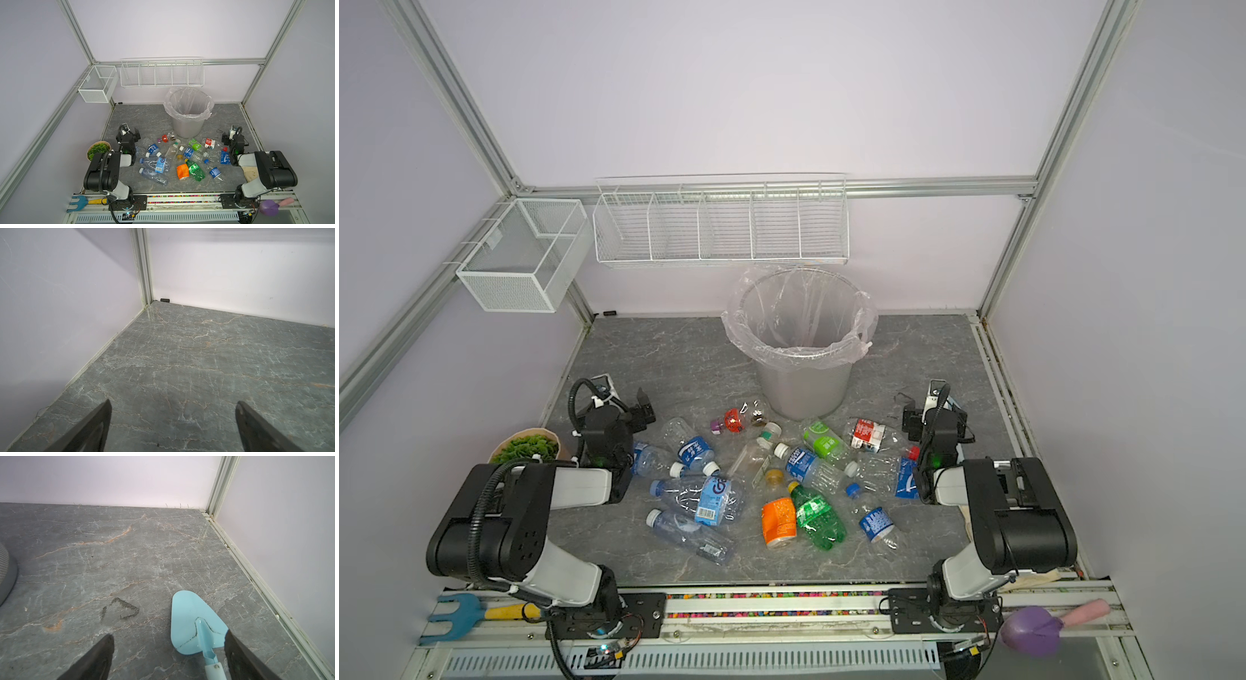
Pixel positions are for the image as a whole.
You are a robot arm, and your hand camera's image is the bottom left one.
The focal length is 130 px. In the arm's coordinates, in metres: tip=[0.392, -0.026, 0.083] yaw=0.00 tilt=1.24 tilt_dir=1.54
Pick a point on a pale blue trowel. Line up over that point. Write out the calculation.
Pale blue trowel: at (194, 622)
Where the gripper would land: (161, 663)
Gap right in the image ≈ 0.038 m
Gap up in the image ≈ 0.035 m
Image right, in the arm's axes = (cos(yaw), sin(yaw)) = (cos(0.00), sin(0.00)) = (1.000, 0.000)
Image up, in the arm's axes = (-sin(yaw), cos(yaw)) = (0.000, 1.000)
Move = gap right × image right + gap up × image up = 0.038 × (1.000, 0.000) + 0.035 × (0.000, 1.000) = (0.038, 0.035) m
New position = tip + move = (0.392, -0.026) + (0.038, 0.035) = (0.430, 0.009) m
Distance to move = √(0.038² + 0.035²) = 0.052 m
Lined up before moving (within 0.02 m)? 0.052 ≥ 0.02, so no
